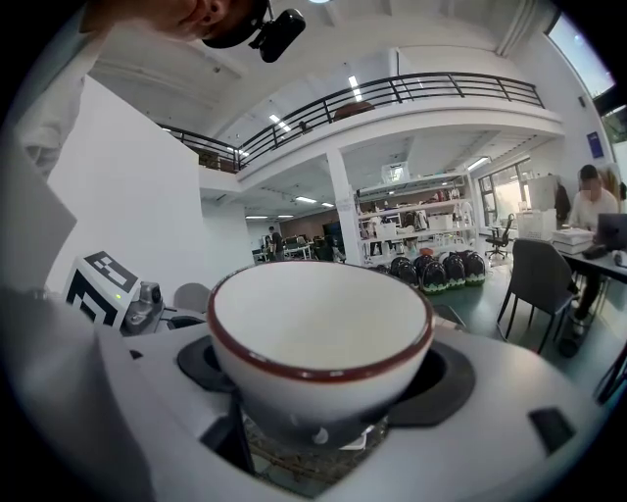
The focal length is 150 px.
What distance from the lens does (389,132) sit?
1822 mm

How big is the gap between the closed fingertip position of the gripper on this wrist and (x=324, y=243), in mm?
2823

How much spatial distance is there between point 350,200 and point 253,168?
2274mm

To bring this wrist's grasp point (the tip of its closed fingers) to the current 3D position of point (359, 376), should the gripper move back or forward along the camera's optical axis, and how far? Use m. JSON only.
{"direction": "back", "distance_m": 0.051}

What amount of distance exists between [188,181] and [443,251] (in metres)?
3.401

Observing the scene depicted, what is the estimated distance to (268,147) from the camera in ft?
10.581

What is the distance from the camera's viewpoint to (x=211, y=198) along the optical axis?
12.723ft

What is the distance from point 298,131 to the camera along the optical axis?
9.338 feet

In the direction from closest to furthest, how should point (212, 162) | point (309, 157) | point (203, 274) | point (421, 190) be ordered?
point (203, 274)
point (309, 157)
point (212, 162)
point (421, 190)

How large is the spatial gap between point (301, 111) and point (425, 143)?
2754mm

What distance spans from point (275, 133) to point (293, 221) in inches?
178.51

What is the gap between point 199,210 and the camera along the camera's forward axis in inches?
45.08

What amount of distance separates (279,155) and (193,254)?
2.421 m

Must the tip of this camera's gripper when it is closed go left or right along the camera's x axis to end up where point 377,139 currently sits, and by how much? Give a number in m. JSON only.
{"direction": "right", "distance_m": 0.989}

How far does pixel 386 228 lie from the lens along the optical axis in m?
2.205

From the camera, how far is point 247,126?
189.69 inches

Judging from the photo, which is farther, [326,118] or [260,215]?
[260,215]

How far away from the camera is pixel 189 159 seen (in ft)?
3.389

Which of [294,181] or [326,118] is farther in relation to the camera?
[294,181]

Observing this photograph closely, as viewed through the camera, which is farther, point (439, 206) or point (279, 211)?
point (279, 211)

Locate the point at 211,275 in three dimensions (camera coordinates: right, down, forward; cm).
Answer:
(-96.4, 25.5, 116.7)

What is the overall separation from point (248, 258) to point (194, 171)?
166.98 inches

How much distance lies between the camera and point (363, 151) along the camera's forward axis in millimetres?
2878

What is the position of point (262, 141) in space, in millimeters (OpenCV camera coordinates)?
(-1421, -2718, 3219)

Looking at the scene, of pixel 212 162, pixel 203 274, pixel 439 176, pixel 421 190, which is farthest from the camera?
pixel 421 190

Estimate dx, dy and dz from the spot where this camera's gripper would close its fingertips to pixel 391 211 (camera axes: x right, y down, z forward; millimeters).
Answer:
(1144, -600, 1993)

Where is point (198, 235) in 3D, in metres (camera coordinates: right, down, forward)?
(-1.066, -0.100, 1.119)
